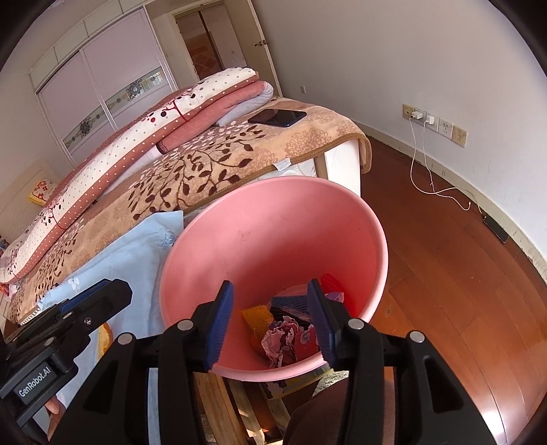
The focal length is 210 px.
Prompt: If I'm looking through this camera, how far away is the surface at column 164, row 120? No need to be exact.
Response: 46cm

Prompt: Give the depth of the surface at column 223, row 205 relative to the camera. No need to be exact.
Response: 26cm

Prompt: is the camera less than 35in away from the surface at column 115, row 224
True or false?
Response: True

